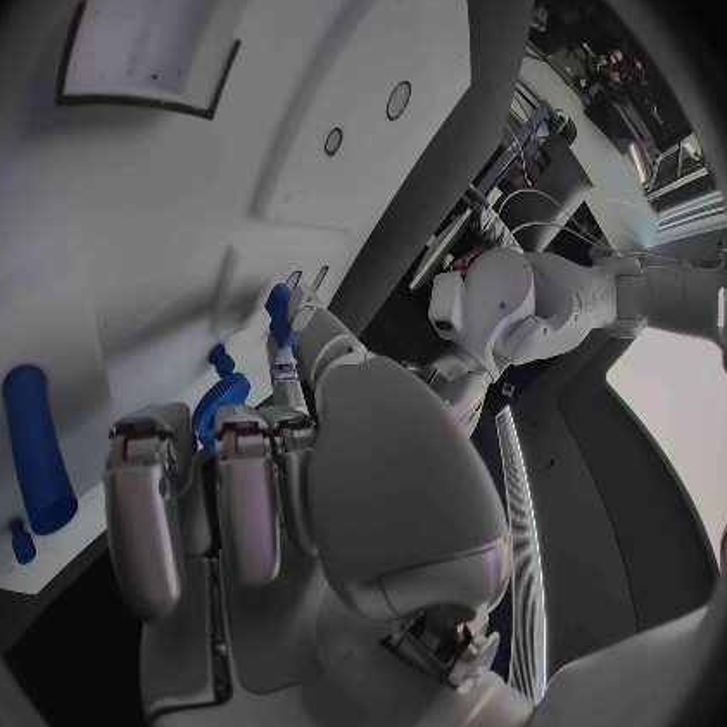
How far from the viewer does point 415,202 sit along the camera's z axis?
0.978 ft

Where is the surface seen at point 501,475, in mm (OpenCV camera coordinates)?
(1396, 859, 1987)

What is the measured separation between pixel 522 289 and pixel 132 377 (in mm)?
310

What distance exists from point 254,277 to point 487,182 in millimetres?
1445

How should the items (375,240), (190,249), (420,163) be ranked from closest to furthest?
(190,249), (420,163), (375,240)

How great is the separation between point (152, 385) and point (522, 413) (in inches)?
129.05

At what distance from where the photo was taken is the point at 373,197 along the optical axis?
17.6 centimetres

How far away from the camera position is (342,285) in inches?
11.67

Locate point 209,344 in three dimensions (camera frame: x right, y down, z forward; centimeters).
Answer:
(-9.9, -1.1, 12.9)

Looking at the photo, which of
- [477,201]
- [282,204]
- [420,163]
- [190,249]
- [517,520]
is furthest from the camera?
[517,520]

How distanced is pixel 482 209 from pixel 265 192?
1.46 metres

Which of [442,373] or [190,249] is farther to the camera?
[442,373]

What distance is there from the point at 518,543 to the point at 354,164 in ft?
6.67

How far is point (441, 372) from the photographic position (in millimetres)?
266

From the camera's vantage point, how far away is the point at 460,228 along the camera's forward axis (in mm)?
1470

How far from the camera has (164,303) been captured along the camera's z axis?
0.257 ft

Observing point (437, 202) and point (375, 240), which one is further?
point (437, 202)

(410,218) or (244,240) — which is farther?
(410,218)

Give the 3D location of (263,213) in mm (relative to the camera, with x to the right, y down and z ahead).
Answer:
(-46, -58, 95)

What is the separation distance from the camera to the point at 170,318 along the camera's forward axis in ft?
0.28

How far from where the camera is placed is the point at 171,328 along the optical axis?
9.1cm

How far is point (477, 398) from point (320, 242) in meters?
0.18

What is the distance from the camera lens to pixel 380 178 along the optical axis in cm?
16.2
